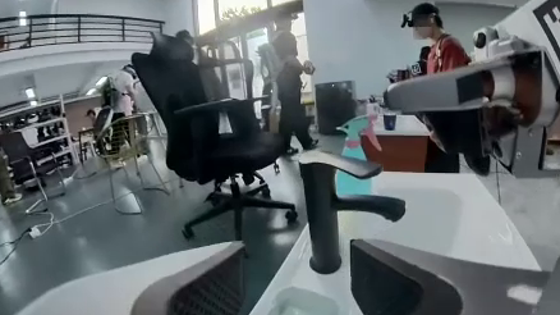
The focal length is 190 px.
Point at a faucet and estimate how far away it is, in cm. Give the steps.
Location: (318, 165)
Endpoints: (308, 213), (405, 203)
Size in the image = sqrt((405 - 308)^2 + (213 - 203)^2) = 98 px
Real size: about 11.2 cm
Depth = focal length * real size / size in the image = 190 * 11.2 / 98 = 21.7 cm
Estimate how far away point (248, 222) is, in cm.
116.3
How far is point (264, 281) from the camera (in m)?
0.756
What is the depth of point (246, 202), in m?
1.095
